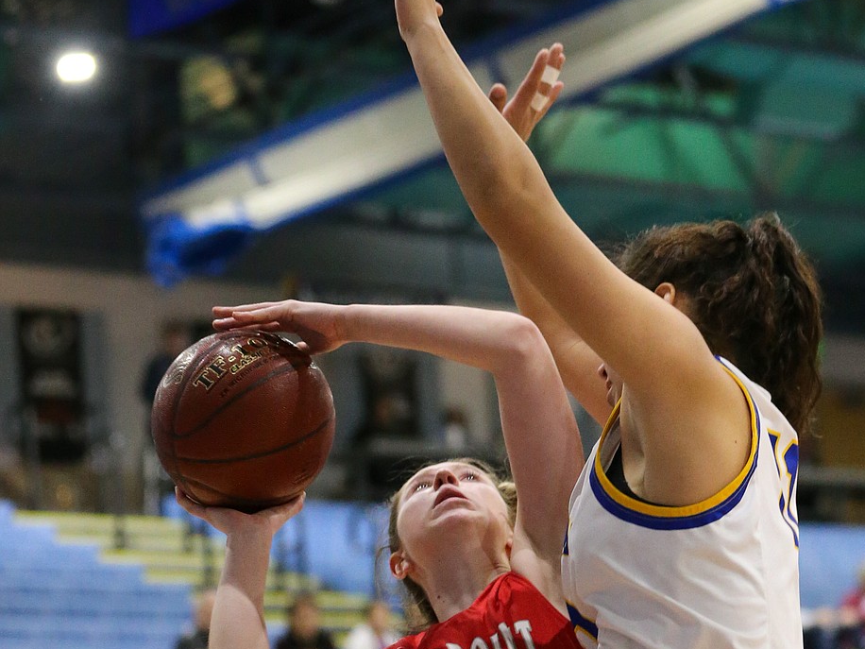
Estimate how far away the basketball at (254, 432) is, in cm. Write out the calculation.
Edges: (150, 420), (335, 420)
True size ≈ 29.4 cm
Apparent size = 335 - 150 = 185 px
Focal length ≈ 2060 px
Distance from the camera = focal length × true size / apparent size = 2060 × 29.4 / 185 = 327.4 cm
